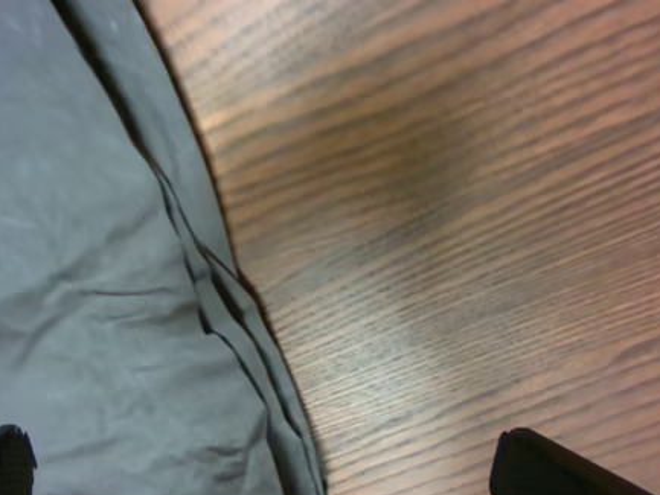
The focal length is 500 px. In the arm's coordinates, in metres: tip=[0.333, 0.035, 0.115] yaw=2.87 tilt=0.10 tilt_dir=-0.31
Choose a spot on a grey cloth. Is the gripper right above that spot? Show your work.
Grey cloth: pixel (11, 291)
Going straight down, the gripper lands at: (293, 234)
Gap right in the picture ~ -0.134 m
Gap up in the picture ~ -0.036 m
Picture right, in the arm's axes = (cos(yaw), sin(yaw)) = (cos(2.87), sin(2.87)) = (-0.963, 0.268)
Picture up, in the arm's axes = (-sin(yaw), cos(yaw)) = (-0.268, -0.963)
Move = gap right * picture right + gap up * picture up = -0.134 * (-0.963, 0.268) + (-0.036) * (-0.268, -0.963) = (0.139, -0.001) m
New position = tip + move = (0.333, 0.035) + (0.139, -0.001) = (0.472, 0.034) m
Distance to move = sqrt(0.139**2 + (-0.001)**2) = 0.139 m
Lined up (within 0.02 m)? 0.139 >= 0.02, so no
